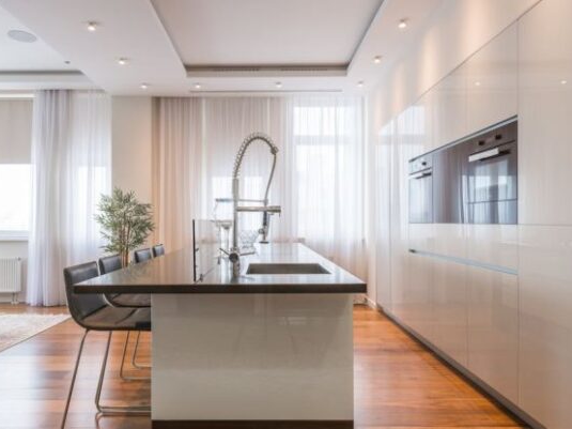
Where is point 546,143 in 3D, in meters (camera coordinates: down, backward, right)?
(-0.33, -1.91, 1.21)

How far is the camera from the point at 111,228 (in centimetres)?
465

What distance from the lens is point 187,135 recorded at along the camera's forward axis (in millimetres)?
5321

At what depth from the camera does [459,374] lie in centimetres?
287

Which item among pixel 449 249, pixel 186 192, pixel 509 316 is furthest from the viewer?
pixel 186 192

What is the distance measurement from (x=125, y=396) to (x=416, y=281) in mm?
2488

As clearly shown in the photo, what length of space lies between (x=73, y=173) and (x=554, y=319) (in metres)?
5.42

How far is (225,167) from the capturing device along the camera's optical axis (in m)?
5.31

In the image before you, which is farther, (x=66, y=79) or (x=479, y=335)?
(x=66, y=79)

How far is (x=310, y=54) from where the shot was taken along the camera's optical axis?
4.40 m

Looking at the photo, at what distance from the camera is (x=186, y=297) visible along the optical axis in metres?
1.79

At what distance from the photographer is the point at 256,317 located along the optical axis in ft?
5.87

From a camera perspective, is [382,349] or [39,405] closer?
[39,405]

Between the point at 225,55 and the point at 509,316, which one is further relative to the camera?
the point at 225,55

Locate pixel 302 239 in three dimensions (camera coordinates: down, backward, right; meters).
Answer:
(0.33, -5.39, 0.21)

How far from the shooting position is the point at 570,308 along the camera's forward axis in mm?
1765

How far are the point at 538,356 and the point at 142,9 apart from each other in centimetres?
342

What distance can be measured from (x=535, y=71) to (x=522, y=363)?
4.79 ft

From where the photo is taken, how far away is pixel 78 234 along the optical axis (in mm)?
5242

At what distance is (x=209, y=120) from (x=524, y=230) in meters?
4.20

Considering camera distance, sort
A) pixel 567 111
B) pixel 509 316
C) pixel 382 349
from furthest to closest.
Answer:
pixel 382 349 > pixel 509 316 > pixel 567 111

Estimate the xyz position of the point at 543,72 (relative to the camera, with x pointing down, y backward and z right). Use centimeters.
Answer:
(-66, -192, 120)

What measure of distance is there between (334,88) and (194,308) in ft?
13.1
